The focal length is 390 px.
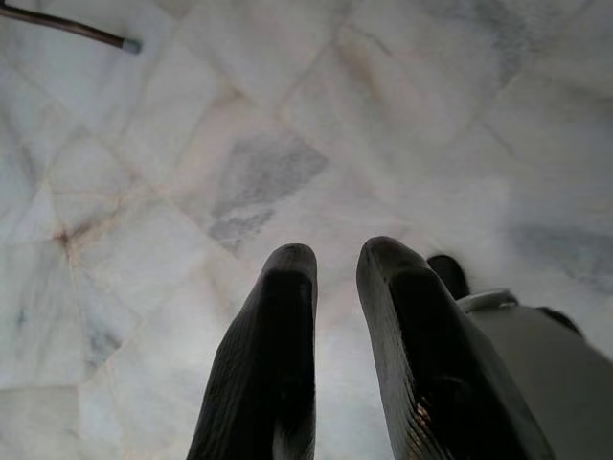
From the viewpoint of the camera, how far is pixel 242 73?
2.424 feet

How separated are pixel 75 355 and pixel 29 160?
45.4 cm

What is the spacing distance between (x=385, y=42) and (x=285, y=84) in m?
0.19

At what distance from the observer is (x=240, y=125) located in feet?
2.41

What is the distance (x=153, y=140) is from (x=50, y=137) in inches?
10.80

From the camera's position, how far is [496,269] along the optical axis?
61.6 centimetres

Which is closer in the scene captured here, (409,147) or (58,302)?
(409,147)

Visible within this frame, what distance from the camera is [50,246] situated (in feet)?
2.84

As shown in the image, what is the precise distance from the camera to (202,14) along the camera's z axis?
2.558 ft

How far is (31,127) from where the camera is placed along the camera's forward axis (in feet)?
2.89

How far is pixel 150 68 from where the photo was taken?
0.81 metres

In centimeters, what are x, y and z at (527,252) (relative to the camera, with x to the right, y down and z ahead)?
(34.4, 3.4, 60.5)

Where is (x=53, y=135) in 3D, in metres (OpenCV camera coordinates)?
(-0.574, -0.215, 0.866)

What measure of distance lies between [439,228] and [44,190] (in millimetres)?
850

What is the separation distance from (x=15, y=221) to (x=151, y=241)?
37.4 cm

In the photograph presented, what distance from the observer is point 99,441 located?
833 mm

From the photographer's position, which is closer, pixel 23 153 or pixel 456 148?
pixel 456 148

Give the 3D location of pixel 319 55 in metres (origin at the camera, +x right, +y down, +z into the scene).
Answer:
(0.020, -0.318, 0.696)

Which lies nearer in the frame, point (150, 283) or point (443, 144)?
point (443, 144)

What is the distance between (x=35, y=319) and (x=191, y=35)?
717 mm

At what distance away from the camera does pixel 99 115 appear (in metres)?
0.84
